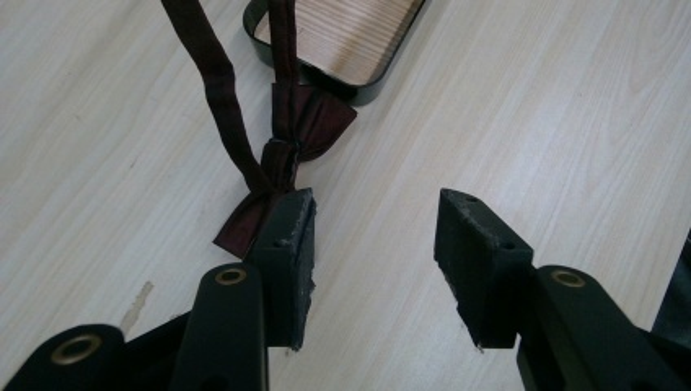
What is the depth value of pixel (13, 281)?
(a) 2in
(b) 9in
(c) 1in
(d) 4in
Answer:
b
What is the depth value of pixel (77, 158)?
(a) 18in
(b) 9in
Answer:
b
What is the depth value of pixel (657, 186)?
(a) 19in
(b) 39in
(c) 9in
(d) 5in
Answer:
c
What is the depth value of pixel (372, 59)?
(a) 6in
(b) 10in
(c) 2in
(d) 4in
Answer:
b
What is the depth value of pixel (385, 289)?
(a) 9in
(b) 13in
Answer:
a
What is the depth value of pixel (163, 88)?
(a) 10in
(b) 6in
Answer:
a
